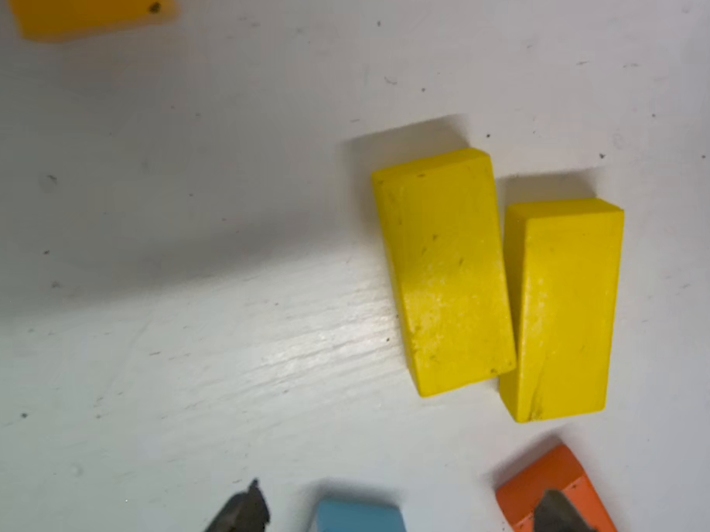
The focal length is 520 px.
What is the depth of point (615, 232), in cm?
14.6
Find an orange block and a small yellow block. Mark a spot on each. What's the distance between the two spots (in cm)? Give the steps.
Orange block: pixel (556, 473), depth ≈ 17.2 cm
Small yellow block: pixel (561, 235), depth ≈ 14.3 cm
Offset in the image plane ≈ 7.4 cm
Depth offset = 17.2 - 14.3 = 2.9 cm
Total distance = sqrt(offset in the image plane^2 + depth offset^2) = sqrt(7.4^2 + 2.9^2) = 7.9 cm
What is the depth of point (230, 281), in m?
0.14
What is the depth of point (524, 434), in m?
0.18
